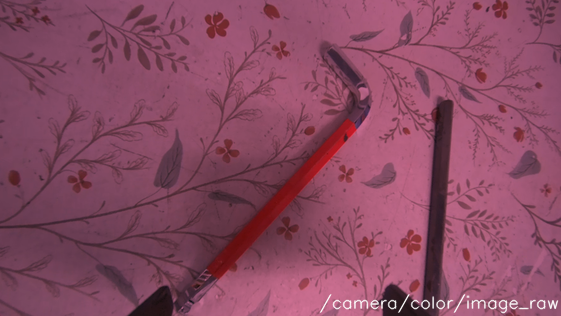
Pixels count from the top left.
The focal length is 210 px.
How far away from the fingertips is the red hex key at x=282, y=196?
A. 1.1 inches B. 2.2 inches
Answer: B
